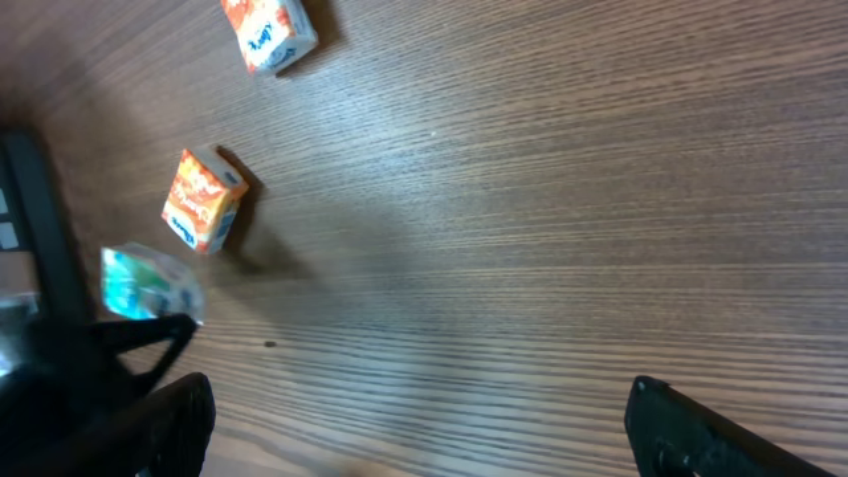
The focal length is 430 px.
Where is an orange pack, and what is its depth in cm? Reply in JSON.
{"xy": [210, 186], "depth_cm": 31.7}
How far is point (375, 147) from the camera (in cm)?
28.1
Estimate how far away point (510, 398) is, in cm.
27.6
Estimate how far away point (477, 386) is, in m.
0.286
